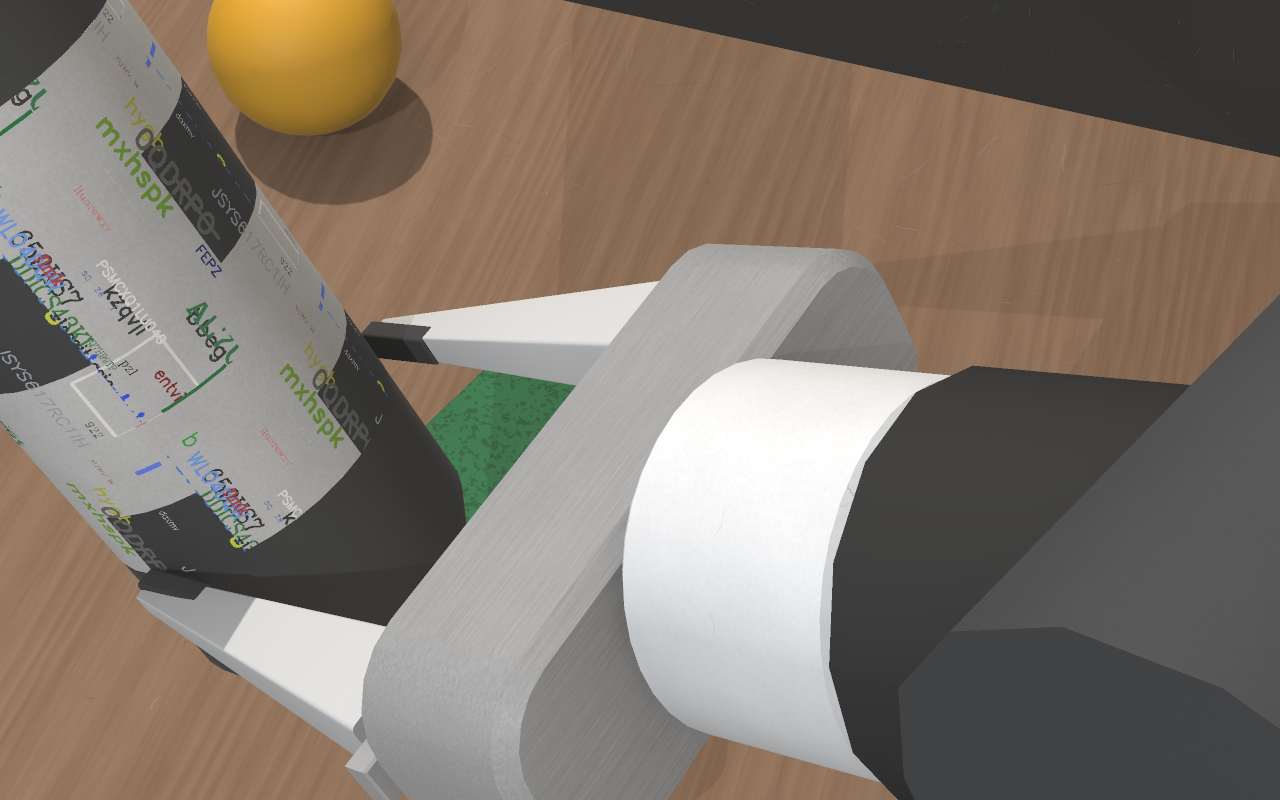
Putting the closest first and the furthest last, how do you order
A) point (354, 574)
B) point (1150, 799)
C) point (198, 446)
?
point (1150, 799), point (198, 446), point (354, 574)

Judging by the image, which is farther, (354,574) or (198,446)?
(354,574)

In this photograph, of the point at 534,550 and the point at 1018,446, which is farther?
the point at 534,550

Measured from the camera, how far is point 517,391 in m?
0.66

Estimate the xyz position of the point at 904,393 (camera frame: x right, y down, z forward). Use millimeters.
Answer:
(42, -1, 292)

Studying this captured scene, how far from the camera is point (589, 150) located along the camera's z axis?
2.577 feet

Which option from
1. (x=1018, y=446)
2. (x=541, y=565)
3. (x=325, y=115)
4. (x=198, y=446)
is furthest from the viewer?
(x=325, y=115)

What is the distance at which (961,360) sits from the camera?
0.72 m

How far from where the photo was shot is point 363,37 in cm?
74.3

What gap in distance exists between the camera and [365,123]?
2.602 feet

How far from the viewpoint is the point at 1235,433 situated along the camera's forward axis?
23.2 cm

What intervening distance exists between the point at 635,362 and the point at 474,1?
0.53m

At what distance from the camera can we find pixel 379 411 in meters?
0.42

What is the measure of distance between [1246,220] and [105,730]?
49.4 centimetres

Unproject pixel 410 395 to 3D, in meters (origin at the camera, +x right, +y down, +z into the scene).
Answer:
(-0.087, -0.002, 0.701)

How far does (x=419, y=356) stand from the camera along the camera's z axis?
437 millimetres

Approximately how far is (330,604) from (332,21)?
37.8cm

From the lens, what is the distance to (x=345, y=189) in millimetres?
768

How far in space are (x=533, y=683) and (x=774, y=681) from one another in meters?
0.04

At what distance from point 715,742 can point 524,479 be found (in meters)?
0.30

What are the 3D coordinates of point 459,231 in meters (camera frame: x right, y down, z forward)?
(-0.074, -0.069, 0.755)

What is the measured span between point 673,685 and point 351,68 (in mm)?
486

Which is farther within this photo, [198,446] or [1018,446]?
[198,446]
